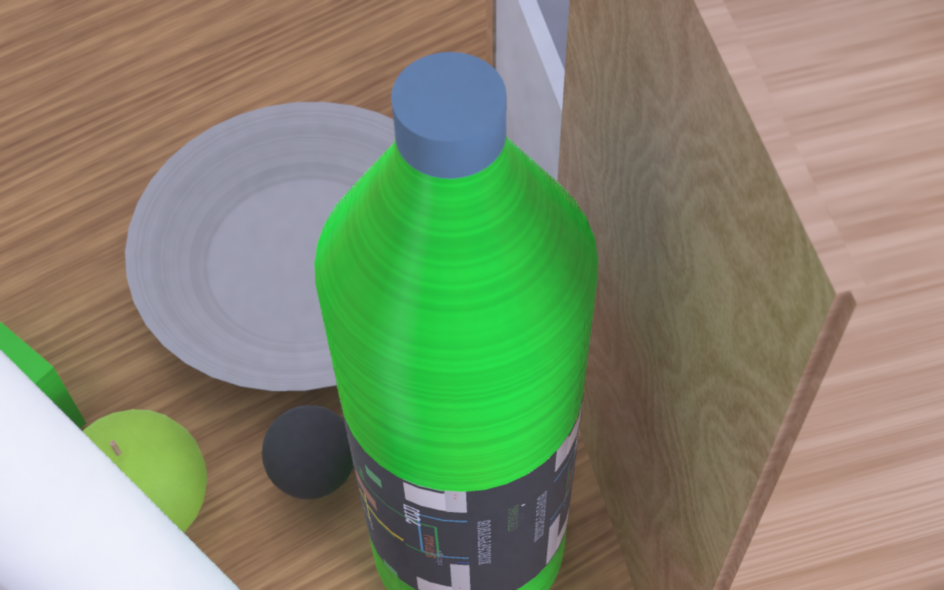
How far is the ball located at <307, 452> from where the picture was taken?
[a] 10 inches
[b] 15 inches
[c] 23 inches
c
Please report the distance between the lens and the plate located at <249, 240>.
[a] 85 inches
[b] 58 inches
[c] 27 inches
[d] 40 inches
c
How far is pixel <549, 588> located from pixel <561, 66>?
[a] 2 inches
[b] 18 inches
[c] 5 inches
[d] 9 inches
d
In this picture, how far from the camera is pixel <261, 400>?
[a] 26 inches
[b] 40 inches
a
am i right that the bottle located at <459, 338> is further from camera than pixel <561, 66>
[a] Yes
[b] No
b
